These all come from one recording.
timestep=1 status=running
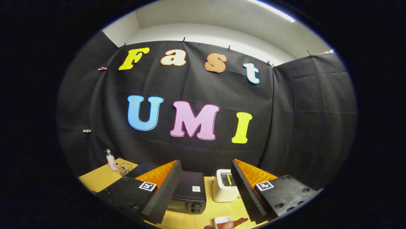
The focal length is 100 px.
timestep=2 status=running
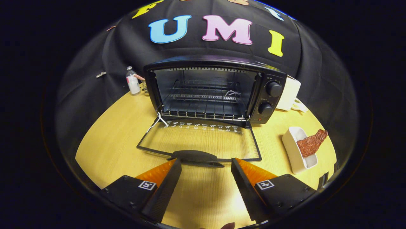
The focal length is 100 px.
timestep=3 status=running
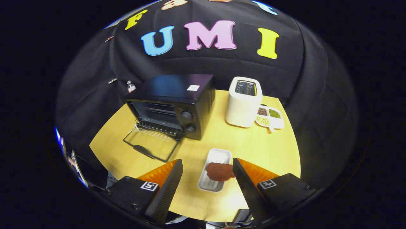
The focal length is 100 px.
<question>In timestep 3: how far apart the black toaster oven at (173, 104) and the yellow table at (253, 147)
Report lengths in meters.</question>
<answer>0.316</answer>
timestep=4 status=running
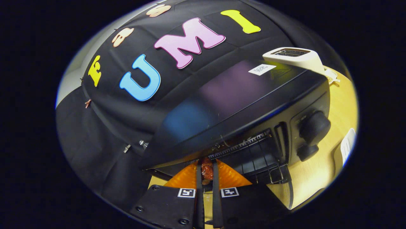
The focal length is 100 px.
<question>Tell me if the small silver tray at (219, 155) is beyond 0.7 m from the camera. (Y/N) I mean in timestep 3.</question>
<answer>N</answer>
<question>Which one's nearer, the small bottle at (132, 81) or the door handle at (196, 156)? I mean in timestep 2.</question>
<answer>door handle</answer>
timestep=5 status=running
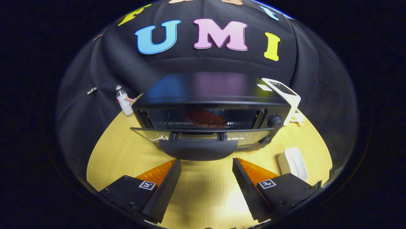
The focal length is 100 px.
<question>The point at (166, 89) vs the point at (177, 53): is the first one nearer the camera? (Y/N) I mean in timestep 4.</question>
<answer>N</answer>
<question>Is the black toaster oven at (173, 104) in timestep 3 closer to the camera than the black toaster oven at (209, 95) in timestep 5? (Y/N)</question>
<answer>N</answer>
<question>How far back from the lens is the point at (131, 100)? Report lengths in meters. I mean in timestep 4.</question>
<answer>0.656</answer>
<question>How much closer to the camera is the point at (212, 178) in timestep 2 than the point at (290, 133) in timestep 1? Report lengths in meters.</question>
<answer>0.547</answer>
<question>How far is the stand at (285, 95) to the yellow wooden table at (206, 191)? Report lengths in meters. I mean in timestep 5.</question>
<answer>0.428</answer>
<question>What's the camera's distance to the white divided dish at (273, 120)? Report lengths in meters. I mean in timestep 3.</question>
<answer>0.401</answer>
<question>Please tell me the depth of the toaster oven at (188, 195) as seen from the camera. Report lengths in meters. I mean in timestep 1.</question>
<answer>0.266</answer>
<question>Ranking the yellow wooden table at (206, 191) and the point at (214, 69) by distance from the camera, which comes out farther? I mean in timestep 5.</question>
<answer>point at (214, 69)</answer>
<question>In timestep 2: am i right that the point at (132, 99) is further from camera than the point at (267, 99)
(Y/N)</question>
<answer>Y</answer>
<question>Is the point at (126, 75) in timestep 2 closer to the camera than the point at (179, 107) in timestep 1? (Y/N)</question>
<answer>Y</answer>
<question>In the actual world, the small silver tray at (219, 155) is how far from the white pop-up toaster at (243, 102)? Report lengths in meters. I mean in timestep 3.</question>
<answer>0.215</answer>
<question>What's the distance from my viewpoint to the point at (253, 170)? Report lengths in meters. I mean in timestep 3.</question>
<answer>0.098</answer>
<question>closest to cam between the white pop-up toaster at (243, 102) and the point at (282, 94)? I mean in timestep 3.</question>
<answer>white pop-up toaster at (243, 102)</answer>
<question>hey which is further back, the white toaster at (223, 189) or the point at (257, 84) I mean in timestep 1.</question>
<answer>point at (257, 84)</answer>
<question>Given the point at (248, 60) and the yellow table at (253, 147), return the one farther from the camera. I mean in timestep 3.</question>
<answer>point at (248, 60)</answer>
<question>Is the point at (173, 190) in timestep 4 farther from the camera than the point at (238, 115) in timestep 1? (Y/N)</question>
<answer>N</answer>
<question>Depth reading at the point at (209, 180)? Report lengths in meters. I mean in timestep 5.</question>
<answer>0.214</answer>
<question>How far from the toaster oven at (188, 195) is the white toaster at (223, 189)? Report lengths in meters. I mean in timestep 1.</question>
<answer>0.169</answer>
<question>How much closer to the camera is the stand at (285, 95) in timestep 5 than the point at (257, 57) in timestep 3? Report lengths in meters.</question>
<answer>0.238</answer>
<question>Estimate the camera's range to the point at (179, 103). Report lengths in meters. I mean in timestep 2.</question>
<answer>0.352</answer>
